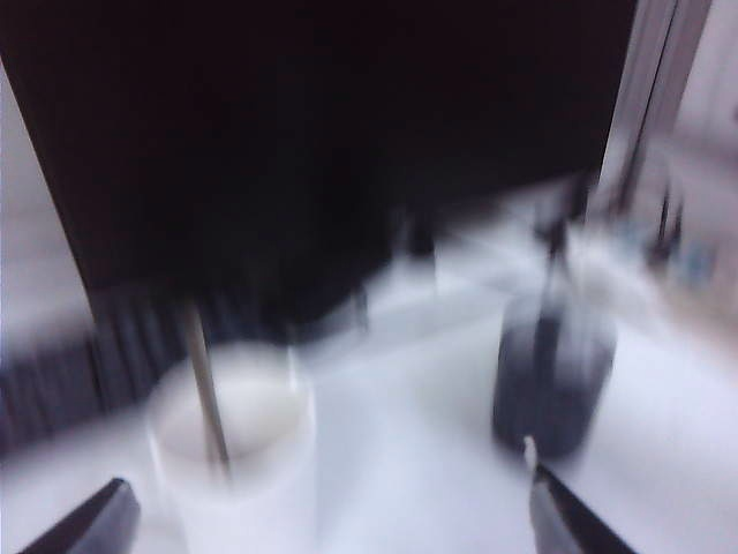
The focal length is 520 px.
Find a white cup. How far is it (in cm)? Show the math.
Location: (257, 508)
Endpoints: (152, 448), (314, 448)
Apparent span = 314 − 152 = 162 px
True span ≈ 8.1 cm
Depth = focal length × true span ÷ apparent span = 520 × 8.1 ÷ 162 = 26.0 cm
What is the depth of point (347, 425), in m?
0.44
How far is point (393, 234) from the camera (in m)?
0.52
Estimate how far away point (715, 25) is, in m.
0.66
